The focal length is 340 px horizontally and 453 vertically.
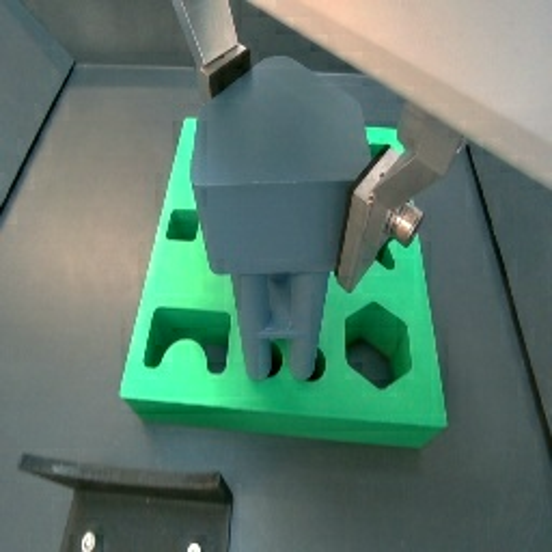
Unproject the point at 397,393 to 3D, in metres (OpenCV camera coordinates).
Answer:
(0.091, 0.063, 0.238)

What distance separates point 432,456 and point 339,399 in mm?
97

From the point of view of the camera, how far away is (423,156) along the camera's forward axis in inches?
3.65

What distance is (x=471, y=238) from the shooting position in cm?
35.6

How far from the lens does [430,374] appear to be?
0.243 m

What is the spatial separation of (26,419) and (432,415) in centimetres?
32.2

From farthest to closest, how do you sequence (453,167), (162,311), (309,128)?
(453,167) > (162,311) > (309,128)

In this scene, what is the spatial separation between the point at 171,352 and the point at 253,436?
0.279ft

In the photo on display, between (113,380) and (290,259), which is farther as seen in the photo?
(113,380)

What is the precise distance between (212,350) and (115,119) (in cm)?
29.1

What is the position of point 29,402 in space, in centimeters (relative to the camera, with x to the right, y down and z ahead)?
(-20.8, 8.2, 28.7)

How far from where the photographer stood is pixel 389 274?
278 millimetres

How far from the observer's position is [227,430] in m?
0.276

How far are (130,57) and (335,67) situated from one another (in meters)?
0.293

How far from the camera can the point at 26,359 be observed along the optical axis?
303mm

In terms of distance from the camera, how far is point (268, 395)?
23.8 cm

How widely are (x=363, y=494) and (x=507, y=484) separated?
0.371 ft

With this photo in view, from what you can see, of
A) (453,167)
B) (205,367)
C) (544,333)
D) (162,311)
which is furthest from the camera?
(453,167)

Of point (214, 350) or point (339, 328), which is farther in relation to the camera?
point (214, 350)

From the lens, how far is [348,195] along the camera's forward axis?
0.387 ft

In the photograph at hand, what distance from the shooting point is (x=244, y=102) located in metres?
0.134

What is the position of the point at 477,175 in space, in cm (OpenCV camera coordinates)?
(24.5, -8.9, 39.3)
